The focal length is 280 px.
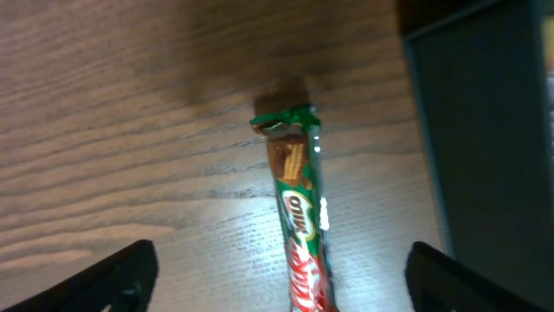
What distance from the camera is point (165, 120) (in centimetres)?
16.4

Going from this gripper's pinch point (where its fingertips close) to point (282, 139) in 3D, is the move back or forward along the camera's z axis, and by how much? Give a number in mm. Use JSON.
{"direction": "forward", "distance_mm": 44}

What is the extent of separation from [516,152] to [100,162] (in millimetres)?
205

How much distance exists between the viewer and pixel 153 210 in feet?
0.58

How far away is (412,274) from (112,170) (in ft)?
0.56

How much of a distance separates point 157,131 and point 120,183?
0.140ft

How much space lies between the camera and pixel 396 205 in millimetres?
171

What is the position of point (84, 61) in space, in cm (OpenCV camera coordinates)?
(-11.0, -5.4, 15.7)

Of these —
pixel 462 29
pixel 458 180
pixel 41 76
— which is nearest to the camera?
pixel 462 29

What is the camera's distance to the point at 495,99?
9.7 cm

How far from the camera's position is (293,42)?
15.1cm

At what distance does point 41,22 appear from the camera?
153mm

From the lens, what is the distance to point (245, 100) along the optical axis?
6.26 inches

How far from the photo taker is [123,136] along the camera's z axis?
0.547 ft

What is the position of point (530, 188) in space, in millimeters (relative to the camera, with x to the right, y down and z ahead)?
(84, 11, 93)

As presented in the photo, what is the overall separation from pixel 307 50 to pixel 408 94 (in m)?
0.06

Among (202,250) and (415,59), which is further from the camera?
(202,250)

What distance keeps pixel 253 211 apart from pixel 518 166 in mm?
130

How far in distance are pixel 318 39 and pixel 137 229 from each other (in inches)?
6.32

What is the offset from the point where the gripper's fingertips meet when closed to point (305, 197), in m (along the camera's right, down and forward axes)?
(0.014, -0.014, 0.045)

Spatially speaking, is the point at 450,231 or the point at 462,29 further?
the point at 450,231

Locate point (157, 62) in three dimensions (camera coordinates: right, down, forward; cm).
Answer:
(-6.8, -5.2, 15.6)

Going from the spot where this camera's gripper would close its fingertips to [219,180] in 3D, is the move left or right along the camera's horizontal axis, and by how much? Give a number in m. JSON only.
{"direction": "left", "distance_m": 0.035}

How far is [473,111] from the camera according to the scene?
0.11 meters

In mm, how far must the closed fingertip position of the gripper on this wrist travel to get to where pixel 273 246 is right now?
89

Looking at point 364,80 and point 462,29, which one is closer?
point 462,29

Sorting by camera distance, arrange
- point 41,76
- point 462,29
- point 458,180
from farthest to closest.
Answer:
1. point 41,76
2. point 458,180
3. point 462,29
